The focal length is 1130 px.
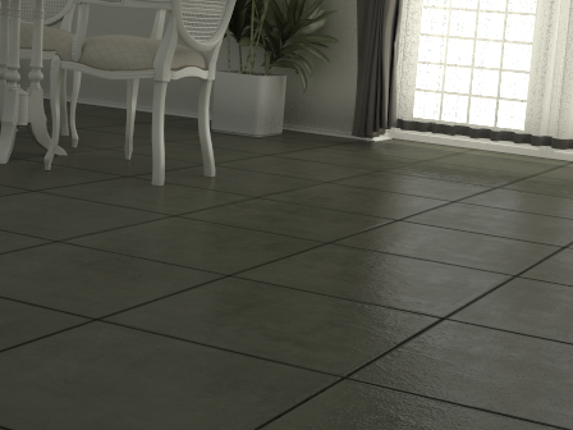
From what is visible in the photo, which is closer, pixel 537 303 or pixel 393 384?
pixel 393 384

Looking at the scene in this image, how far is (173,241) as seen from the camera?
3464 millimetres

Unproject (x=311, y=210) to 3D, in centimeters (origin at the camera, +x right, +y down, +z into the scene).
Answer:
(9, -2, 419)

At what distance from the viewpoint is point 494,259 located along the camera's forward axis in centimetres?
356

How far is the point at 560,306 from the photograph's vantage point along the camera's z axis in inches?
119

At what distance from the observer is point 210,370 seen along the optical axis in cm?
227

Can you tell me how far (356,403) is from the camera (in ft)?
7.03

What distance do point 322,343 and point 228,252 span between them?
90 centimetres

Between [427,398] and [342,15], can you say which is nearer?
[427,398]

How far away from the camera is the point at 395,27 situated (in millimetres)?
6423

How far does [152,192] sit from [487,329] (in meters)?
1.91

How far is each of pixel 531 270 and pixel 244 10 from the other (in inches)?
141

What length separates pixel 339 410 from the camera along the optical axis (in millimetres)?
2101

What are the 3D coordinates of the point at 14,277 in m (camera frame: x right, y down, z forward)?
(-0.69, 0.16, 2.89)

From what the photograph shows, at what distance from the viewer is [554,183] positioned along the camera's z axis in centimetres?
547

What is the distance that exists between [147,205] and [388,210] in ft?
3.05

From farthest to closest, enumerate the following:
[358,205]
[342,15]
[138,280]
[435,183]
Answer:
[342,15] → [435,183] → [358,205] → [138,280]

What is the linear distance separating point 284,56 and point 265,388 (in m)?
4.68

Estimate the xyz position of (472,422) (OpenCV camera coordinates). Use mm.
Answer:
(340, 378, 2085)

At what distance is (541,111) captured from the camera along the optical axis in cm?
620

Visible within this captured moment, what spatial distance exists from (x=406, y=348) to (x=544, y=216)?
82.5 inches

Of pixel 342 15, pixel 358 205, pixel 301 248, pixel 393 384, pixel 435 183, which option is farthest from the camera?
pixel 342 15

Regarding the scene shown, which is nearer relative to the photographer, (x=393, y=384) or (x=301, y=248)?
(x=393, y=384)
